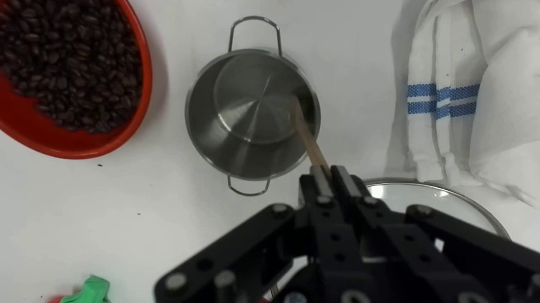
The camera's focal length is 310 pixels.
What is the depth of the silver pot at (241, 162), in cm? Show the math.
Real size: about 10.4 cm
Edges: (189, 137), (302, 74)
Size in pixels = sqrt((302 - 189)^2 + (137 - 74)^2) = 129 px
Depth = focal length * real size / size in pixels = 310 * 10.4 / 129 = 25.0 cm
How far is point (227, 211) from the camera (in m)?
0.332
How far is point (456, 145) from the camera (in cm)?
25.8
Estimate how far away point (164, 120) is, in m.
0.299
